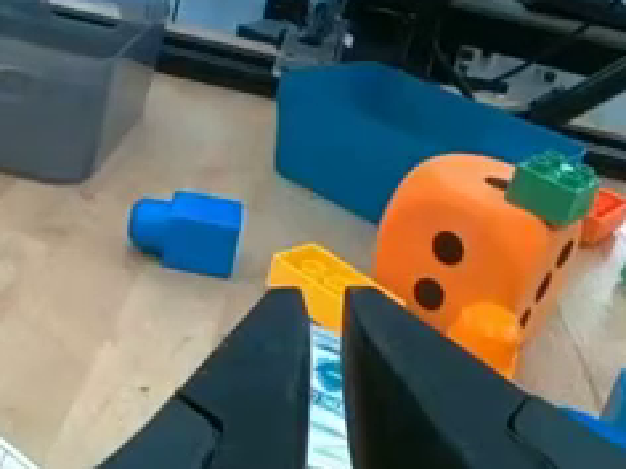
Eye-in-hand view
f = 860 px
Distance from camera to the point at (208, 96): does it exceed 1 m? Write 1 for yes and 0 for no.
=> 0
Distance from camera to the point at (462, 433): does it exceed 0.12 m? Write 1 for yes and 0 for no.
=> 0
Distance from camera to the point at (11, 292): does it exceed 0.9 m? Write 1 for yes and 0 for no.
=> 0
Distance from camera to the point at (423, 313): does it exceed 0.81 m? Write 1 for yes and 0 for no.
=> 0
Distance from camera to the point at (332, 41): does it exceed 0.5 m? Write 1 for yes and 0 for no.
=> 1
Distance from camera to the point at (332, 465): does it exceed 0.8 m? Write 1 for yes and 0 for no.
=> 0
